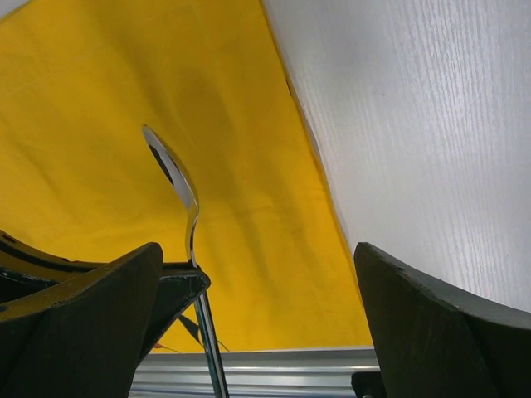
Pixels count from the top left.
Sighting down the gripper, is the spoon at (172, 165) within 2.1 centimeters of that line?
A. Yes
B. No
B
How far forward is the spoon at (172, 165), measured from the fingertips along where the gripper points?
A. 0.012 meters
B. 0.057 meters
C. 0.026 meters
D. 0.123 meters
B
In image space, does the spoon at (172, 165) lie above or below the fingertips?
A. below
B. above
B
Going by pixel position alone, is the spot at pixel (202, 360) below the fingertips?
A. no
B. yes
B
